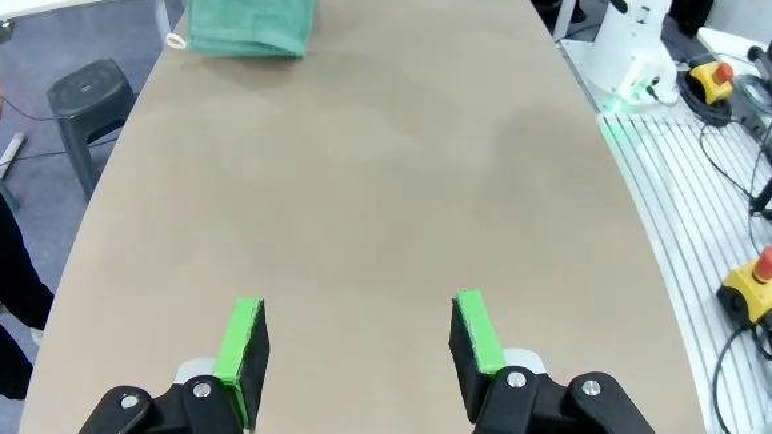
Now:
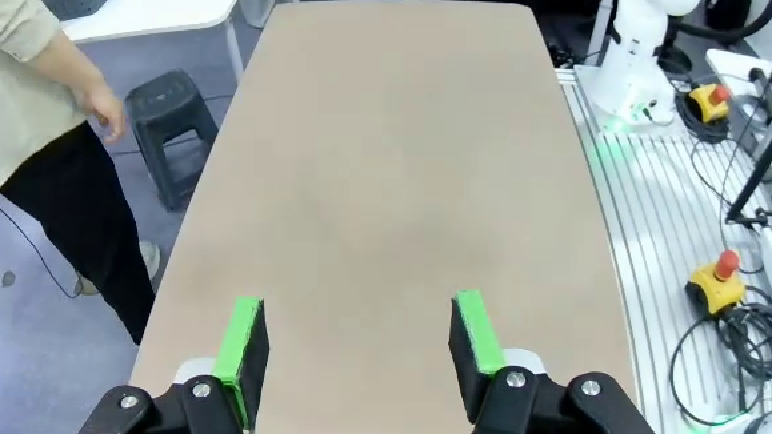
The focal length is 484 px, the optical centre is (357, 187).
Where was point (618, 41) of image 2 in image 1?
[623, 10]
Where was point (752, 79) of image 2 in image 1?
[752, 58]
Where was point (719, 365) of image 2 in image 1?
[761, 381]
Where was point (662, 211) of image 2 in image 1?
[679, 202]
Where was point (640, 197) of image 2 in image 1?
[654, 187]
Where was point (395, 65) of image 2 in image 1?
[358, 28]
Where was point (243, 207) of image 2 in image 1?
[158, 209]
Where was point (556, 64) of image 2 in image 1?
hidden
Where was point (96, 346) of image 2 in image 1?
hidden
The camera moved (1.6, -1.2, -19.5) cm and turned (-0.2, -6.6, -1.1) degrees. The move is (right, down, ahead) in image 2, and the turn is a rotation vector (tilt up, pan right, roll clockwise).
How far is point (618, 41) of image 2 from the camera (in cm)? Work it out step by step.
Same point in image 1: (623, 10)
Lens distortion: too large to triangulate
Depth by eye ≈ 86.4 cm
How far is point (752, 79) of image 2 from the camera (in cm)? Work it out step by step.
Same point in image 1: (752, 58)
Lens distortion: too large to triangulate
Depth by eye ≈ 91.6 cm
